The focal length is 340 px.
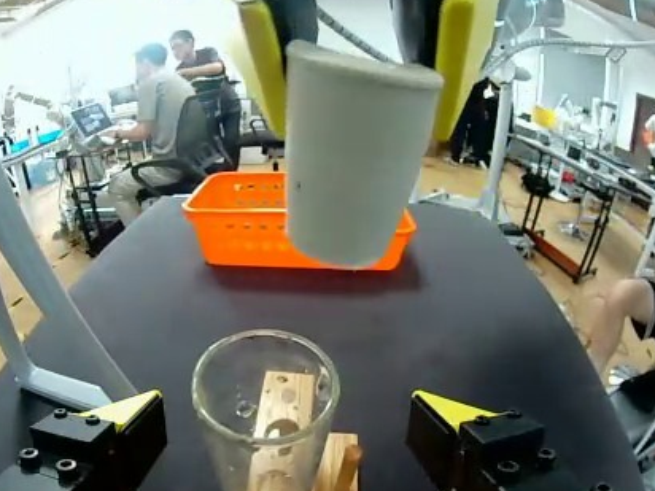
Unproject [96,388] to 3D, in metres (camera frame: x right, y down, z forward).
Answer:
(-0.206, 0.127, 0.231)

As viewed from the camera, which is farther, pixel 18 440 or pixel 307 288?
pixel 307 288

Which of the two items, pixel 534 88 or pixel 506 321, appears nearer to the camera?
pixel 506 321

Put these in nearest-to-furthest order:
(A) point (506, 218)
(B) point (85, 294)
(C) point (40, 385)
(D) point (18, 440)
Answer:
(D) point (18, 440) < (C) point (40, 385) < (B) point (85, 294) < (A) point (506, 218)

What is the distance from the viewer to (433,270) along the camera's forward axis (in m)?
0.457

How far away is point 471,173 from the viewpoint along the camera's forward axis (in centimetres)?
390.4

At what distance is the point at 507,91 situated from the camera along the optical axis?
1.867m

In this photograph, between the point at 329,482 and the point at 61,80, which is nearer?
the point at 329,482

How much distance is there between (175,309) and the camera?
0.357 m

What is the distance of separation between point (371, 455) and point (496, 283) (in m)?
0.316

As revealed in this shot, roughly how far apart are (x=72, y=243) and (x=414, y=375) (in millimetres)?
2599

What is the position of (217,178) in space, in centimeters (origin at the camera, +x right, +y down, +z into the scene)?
(-16.8, -10.6, 49.7)

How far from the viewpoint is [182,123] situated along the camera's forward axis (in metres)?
1.477

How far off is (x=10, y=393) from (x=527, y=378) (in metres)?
0.550

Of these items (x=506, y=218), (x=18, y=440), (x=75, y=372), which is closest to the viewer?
(x=18, y=440)

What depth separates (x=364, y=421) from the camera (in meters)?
0.253

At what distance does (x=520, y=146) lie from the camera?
4.302 m

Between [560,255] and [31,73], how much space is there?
21.514 ft

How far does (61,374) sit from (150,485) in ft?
0.557

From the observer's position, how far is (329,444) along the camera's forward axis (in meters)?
0.217

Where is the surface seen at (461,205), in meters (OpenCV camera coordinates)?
(1.019, -0.310, 2.406)

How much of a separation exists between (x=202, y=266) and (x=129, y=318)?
0.422 feet

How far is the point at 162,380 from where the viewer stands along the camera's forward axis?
27.0 centimetres
